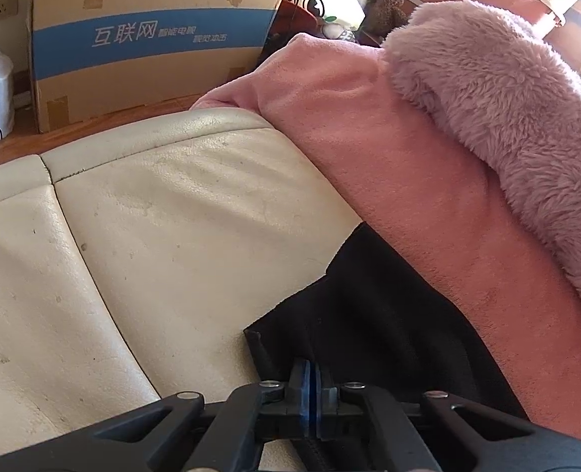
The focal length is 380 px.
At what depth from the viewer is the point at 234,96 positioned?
323 mm

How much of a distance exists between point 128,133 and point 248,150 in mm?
84

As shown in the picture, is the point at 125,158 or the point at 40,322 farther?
the point at 125,158

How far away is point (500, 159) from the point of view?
0.818 feet

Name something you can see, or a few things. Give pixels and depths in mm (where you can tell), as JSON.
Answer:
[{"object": "black pants", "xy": [386, 317]}, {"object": "cardboard box", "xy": [151, 34], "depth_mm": 739}, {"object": "cream leather cushion", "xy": [135, 245], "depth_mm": 183}]

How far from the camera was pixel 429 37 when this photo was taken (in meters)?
0.27

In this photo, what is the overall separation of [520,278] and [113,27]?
858 mm

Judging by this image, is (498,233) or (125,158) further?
(498,233)

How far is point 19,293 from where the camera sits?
0.14 metres

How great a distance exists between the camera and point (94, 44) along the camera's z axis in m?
0.66

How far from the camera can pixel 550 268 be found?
241 millimetres

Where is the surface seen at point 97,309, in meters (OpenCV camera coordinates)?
(-0.091, 0.032, 0.156)

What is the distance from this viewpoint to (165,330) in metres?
0.16

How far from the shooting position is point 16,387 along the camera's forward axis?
120 millimetres

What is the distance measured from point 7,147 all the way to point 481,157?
91.1cm

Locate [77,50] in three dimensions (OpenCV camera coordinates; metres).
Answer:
(-0.461, -0.414, 0.640)

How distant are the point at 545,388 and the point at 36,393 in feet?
1.05

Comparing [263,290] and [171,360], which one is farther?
[263,290]
